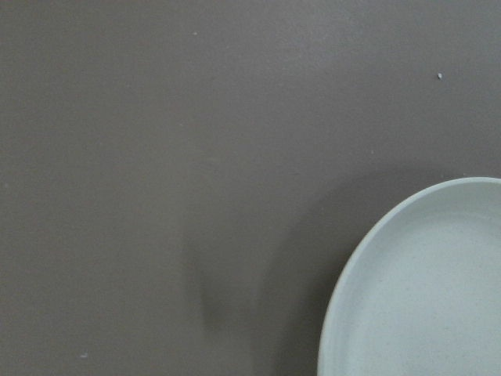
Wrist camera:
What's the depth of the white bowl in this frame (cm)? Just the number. 20.1
